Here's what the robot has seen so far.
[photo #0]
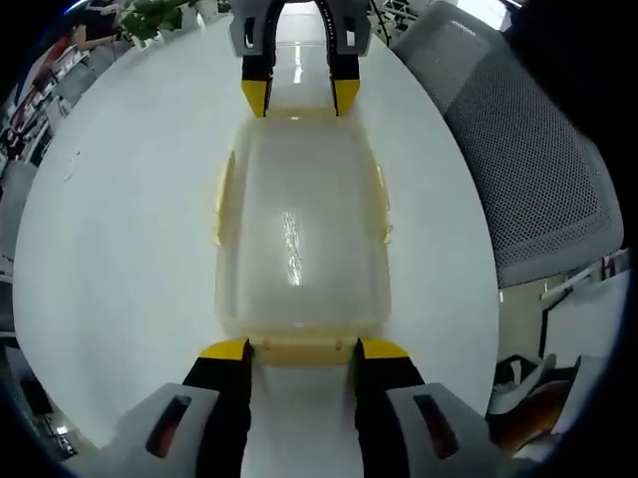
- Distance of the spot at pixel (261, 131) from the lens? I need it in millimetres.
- Roughly 168 millimeters.
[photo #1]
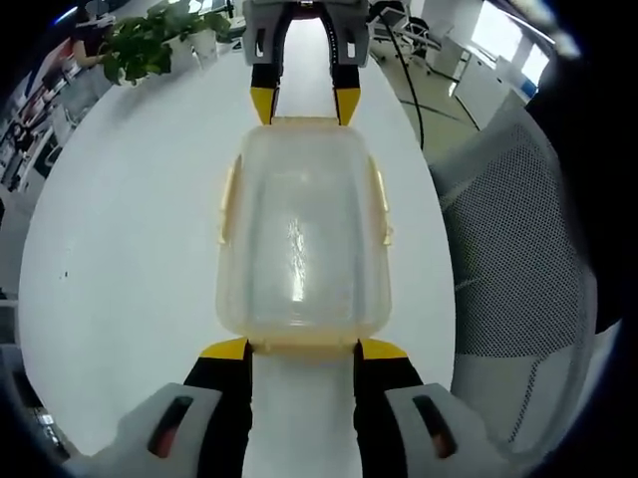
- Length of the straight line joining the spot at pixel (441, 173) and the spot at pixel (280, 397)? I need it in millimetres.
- Roughly 336 millimeters.
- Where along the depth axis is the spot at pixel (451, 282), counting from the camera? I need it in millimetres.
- Roughly 199 millimeters.
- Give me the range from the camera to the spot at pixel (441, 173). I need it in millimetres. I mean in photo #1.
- Roughly 252 millimeters.
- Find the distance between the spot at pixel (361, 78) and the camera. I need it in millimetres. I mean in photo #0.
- Roughly 202 millimeters.
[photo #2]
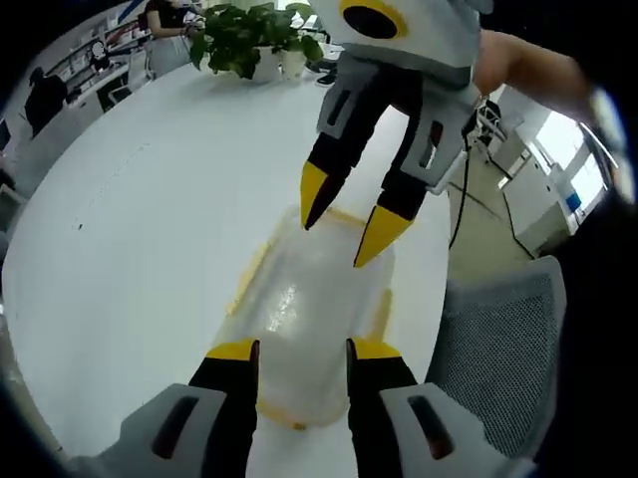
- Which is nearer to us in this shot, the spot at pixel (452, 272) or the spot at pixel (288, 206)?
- The spot at pixel (288, 206).
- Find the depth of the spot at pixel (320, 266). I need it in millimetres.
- Roughly 240 millimeters.
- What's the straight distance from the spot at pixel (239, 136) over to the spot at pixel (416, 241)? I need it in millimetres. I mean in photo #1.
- Roughly 263 millimeters.
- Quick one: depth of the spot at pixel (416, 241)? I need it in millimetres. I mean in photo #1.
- Roughly 214 millimeters.
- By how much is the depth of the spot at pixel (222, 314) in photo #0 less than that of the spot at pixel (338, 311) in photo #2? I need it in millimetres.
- 93 millimeters.
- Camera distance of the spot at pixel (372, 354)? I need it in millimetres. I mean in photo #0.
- Roughly 88 millimeters.
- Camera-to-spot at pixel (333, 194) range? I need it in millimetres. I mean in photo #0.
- Roughly 151 millimeters.
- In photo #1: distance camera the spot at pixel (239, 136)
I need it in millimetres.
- Roughly 256 millimeters.
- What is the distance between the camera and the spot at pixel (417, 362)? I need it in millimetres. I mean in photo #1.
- Roughly 168 millimeters.
